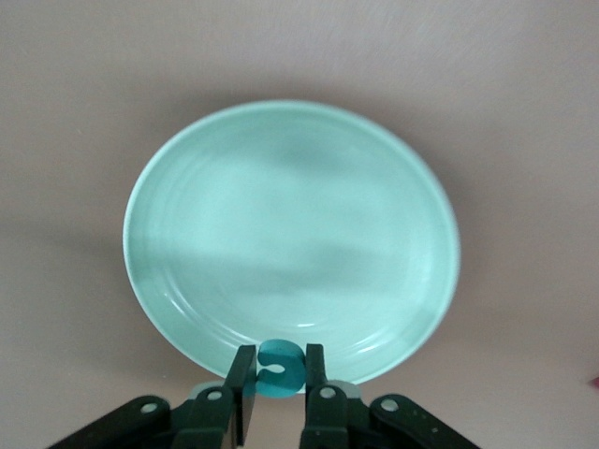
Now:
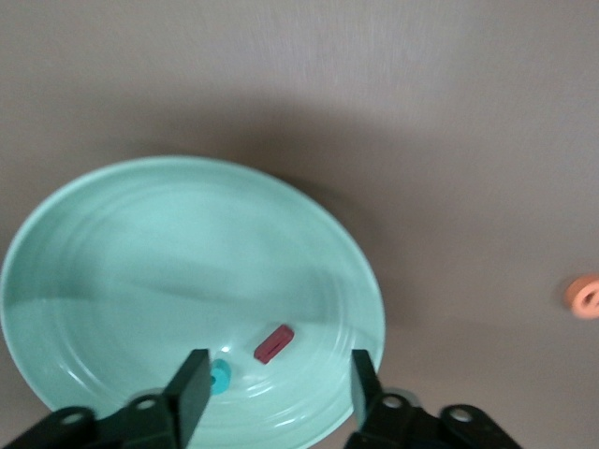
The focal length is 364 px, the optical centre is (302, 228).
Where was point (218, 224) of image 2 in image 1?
[305, 168]
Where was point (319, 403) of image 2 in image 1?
[389, 337]
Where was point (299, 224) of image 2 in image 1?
[380, 167]
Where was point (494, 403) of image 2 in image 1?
[555, 348]
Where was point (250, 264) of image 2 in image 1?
[332, 206]
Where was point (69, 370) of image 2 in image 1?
[171, 300]
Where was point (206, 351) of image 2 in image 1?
on the gripper
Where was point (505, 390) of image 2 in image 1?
[568, 335]
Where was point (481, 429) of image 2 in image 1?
on the gripper
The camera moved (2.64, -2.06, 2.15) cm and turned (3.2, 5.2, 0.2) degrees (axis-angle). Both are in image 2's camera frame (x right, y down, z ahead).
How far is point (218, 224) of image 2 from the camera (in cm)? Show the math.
Same point in image 1: (305, 168)
Lens distortion: small
Corrected for the turn = (305, 168) rotated by (-3.2, -5.2, -0.2) degrees = (272, 189)
Parallax in x = 272 - 218 = 54 px
Pixels from centre = 272 - 302 = -30 px
Depth = (focal length * move right - pixels from centre * move ahead) / parallax = (364 * 2.64 - (-30) * 2.15) / 54 = (960.96 - (-64.5)) / 54 = 1025.46 / 54 = 19.0 cm
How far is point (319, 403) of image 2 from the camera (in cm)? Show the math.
Same point in image 1: (389, 337)
Lens distortion: small
Corrected for the turn = (389, 337) rotated by (-3.2, -5.2, -0.2) degrees = (356, 357)
Parallax in y = 357 - 403 = -46 px
Pixels from centre = 357 - 228 = 129 px
Depth = (focal length * move down - pixels from centre * move ahead) / parallax = (364 * (-2.06) - 129 * 2.15) / (-46) = (-749.84 - 277.35) / (-46) = -1027.19 / (-46) = 22.3 cm
